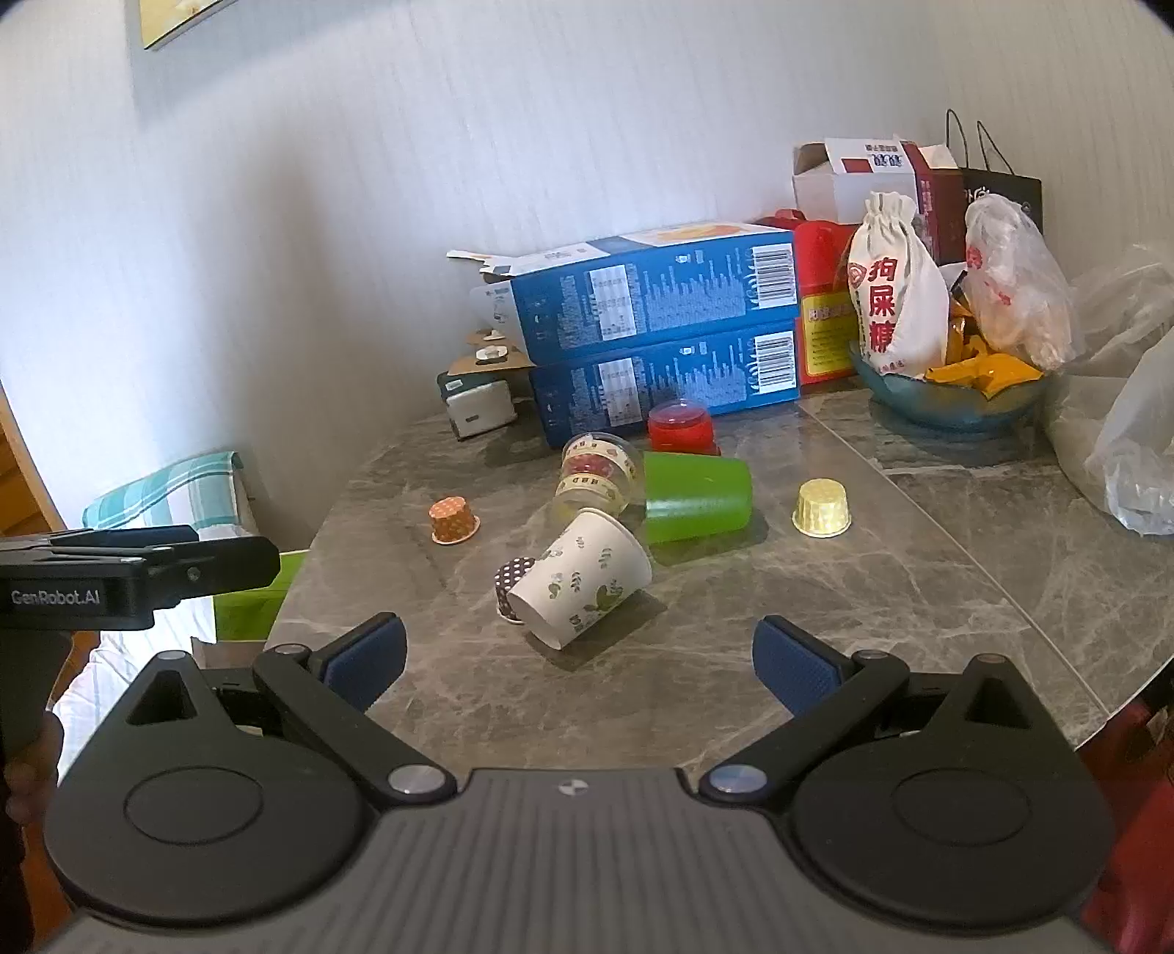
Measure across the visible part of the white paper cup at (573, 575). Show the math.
True span ≈ 6.0 cm
Edge pixels: (547, 549), (609, 611)
Span in pixels = √((609 − 547)² + (611 − 549)²) = 88 px
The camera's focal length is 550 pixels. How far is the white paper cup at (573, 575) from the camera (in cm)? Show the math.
Depth = focal length × true span ÷ span in pixels = 550 × 6.0 ÷ 88 = 37.5 cm
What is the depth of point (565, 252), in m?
0.680
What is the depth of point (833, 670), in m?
0.092
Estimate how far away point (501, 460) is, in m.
0.664
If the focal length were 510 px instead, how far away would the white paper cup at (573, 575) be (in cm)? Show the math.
Depth = focal length × true span ÷ span in pixels = 510 × 6.0 ÷ 88 = 34.8 cm
